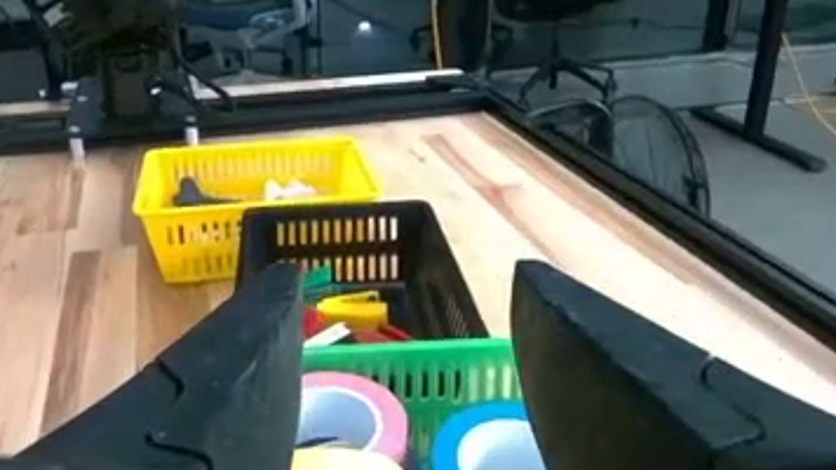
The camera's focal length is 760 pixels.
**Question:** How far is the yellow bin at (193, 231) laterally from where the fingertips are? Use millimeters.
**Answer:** left 101 millimeters

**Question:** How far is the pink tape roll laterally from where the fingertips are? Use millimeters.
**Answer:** left 6 millimeters

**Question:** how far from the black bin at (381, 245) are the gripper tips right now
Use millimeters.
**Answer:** 357 millimeters

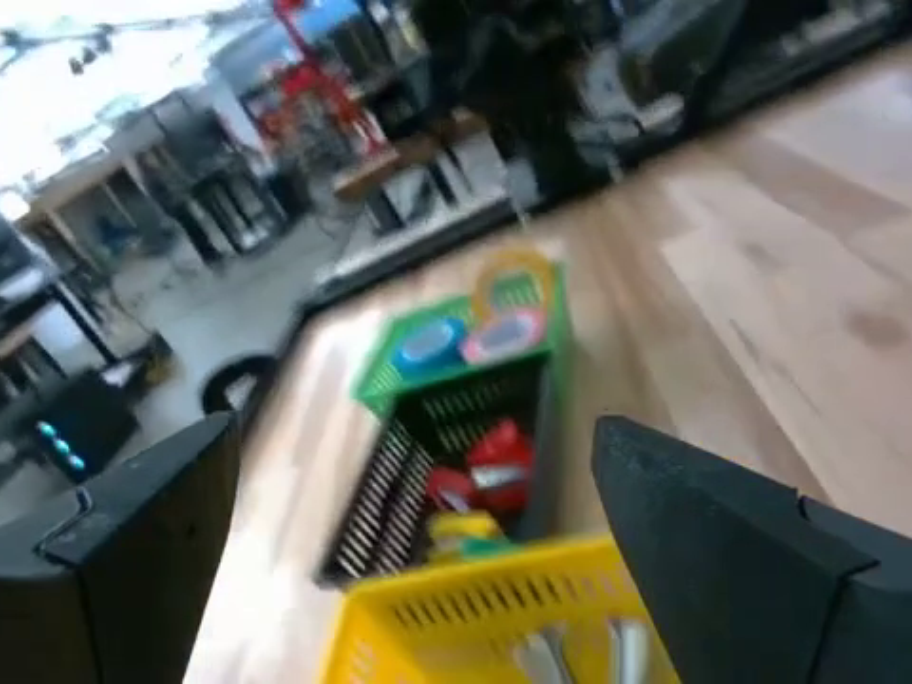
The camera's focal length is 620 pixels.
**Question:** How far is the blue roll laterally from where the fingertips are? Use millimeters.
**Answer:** right 30 millimeters

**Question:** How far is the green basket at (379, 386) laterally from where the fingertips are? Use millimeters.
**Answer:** left 4 millimeters

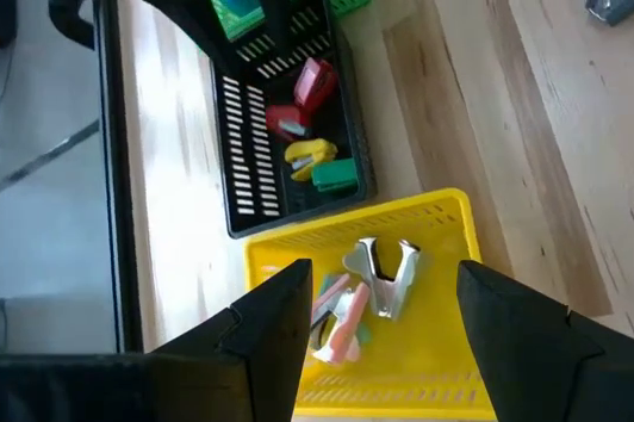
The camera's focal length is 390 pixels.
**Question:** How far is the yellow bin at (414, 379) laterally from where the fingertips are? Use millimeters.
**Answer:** right 27 millimeters

